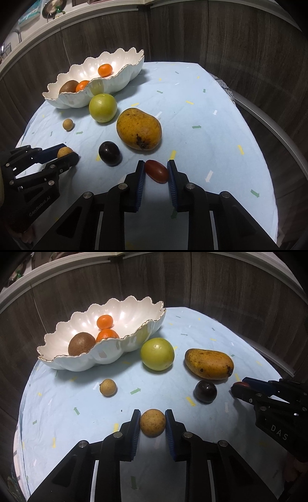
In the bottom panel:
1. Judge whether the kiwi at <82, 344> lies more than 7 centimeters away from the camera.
yes
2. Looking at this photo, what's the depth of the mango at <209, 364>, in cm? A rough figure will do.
Roughly 14 centimeters.
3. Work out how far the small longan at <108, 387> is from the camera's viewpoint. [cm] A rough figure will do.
I'd estimate 14 centimeters.
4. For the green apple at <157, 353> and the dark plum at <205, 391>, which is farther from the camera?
Looks like the green apple.
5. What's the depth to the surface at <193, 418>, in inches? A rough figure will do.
Around 5 inches.
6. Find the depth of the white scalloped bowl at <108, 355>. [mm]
142 millimeters or so.
